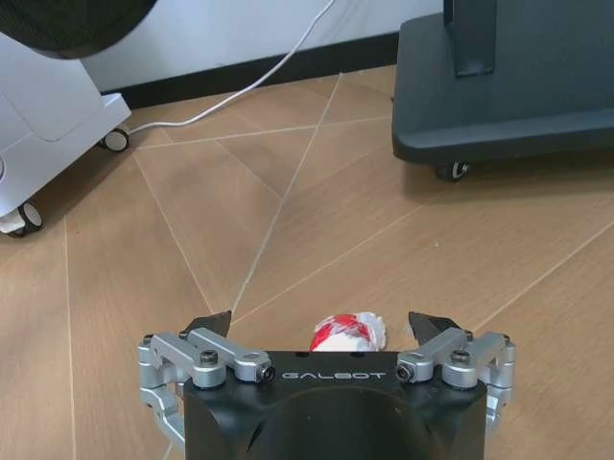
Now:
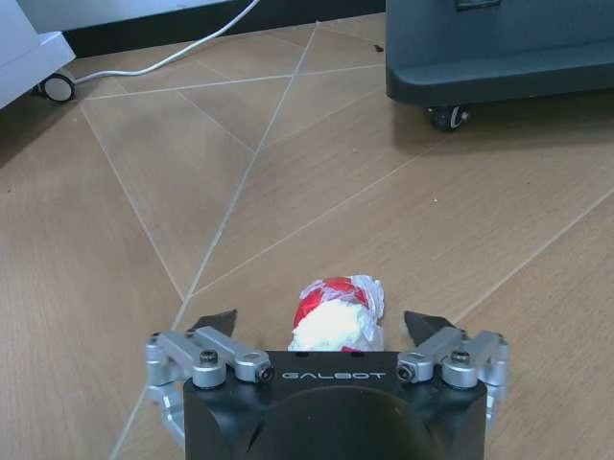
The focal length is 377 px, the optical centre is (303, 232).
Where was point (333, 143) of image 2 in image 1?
[350, 191]
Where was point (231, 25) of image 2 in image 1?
[264, 79]
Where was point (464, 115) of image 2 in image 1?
[465, 167]
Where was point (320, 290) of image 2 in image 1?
[330, 325]
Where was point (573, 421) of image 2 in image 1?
[538, 439]
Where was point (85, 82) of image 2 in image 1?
[138, 132]
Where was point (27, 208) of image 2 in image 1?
[92, 247]
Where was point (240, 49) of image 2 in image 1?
[271, 100]
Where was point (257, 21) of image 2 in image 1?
[287, 74]
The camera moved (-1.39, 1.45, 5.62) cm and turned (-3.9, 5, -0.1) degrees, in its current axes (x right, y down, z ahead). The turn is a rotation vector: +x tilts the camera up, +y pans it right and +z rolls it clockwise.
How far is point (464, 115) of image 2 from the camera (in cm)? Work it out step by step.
Same point in image 1: (465, 167)
Lens distortion: small
With the camera's turn undone = (465, 167) rotated by (3.9, -5, 0.1) degrees = (429, 143)
Disparity in x = 429 − 464 = -35 px
Pixels from centre = 429 − 303 = 126 px
Depth = (focal length × move right − pixels from centre × move ahead) ÷ disparity = (377 × (-1.39) − 126 × 5.62) ÷ (-35) = (-524.03 − 708.12) ÷ (-35) = -1232.15 ÷ (-35) = 35.2 cm
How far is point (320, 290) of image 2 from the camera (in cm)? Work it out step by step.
Same point in image 1: (330, 325)
Lens distortion: small
With the camera's turn undone = (330, 325) rotated by (3.9, -5, 0.1) degrees = (297, 298)
Disparity in x = 297 − 320 = -23 px
Pixels from centre = 297 − 303 = -6 px
Depth = (focal length × move right − pixels from centre × move ahead) ÷ disparity = (377 × (-1.39) − (-6) × 5.62) ÷ (-23) = (-524.03 − (-33.72)) ÷ (-23) = -490.31 ÷ (-23) = 21.3 cm
